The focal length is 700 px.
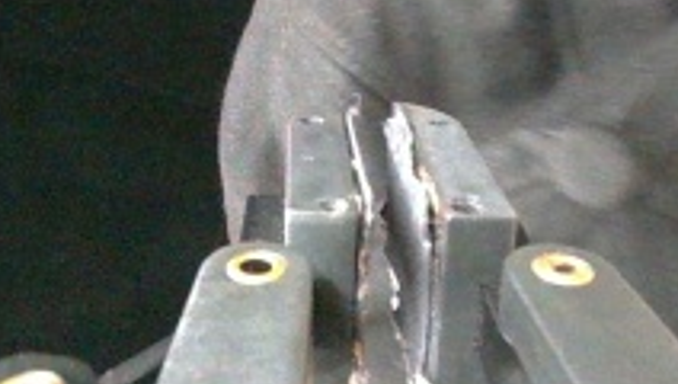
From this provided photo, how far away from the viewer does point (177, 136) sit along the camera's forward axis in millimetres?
1173

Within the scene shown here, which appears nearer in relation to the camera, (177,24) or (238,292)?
(238,292)

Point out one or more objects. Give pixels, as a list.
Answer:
- cap (625, 52)

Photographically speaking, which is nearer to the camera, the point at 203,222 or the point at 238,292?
the point at 238,292

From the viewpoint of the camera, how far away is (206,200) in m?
1.26

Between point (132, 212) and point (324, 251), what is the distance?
117.2 centimetres

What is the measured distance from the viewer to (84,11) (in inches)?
39.66

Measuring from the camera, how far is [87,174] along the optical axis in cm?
112.8

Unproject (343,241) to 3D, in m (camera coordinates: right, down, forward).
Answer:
(0.000, 0.006, 0.082)

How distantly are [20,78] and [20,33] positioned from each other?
0.228ft

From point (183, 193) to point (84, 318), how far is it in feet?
0.94

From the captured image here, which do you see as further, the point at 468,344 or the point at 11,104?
the point at 11,104

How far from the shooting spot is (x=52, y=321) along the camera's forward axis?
4.018 ft

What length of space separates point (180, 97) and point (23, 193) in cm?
29.3

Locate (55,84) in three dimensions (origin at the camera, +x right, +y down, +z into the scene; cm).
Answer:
(-43.7, -16.5, 103.7)

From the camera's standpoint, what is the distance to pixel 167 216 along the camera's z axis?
1.23 meters

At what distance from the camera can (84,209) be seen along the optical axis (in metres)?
1.15

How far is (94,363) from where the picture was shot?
130.4 cm
